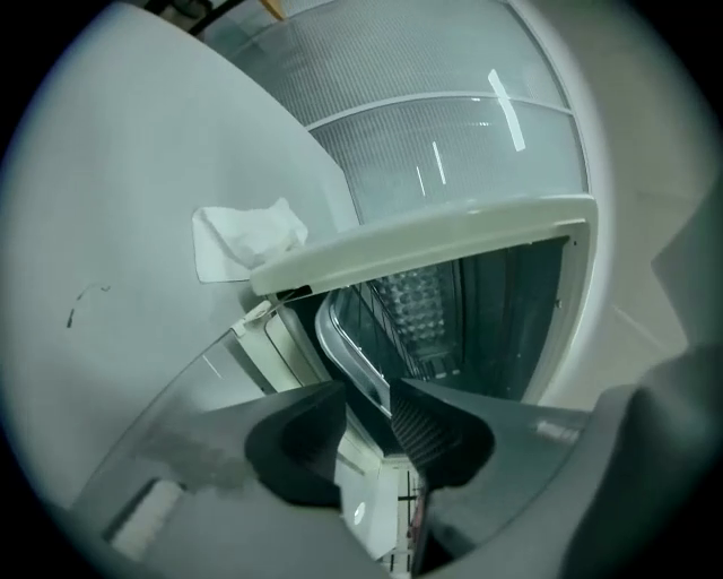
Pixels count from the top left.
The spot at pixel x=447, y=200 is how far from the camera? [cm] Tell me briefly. Roughly 72.8cm.
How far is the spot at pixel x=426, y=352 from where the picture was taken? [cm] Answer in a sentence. The depth is 40.7cm.
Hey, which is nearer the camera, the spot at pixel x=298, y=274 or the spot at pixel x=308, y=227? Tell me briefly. Looks like the spot at pixel x=298, y=274.
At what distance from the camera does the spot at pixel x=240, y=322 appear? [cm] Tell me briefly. 8.2cm from the camera.
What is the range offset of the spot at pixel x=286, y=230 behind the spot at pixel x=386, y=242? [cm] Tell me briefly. 6.6cm more distance.
